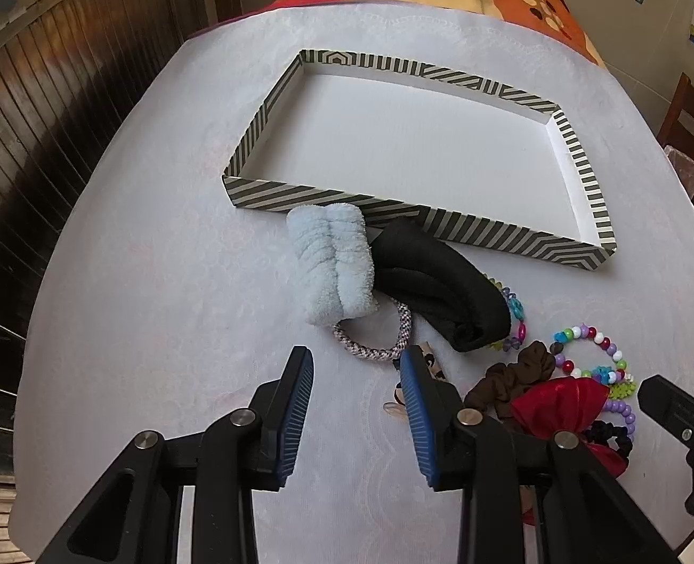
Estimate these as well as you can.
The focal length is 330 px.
Distance (point (139,331), point (284,204)) (metres) ... 0.146
Euclidean point (539,388)–point (467,428) (metres) ... 0.131
d(point (430,507), point (551,65)) (metres) ... 0.578
lens-to-point (139,331) distance (metres) ... 0.205
camera depth of point (539,388) (metres) ... 0.168
nearer the camera, point (284,204) or point (529,432) ... point (529,432)
point (551,65) vs point (430,507) farther ... point (551,65)
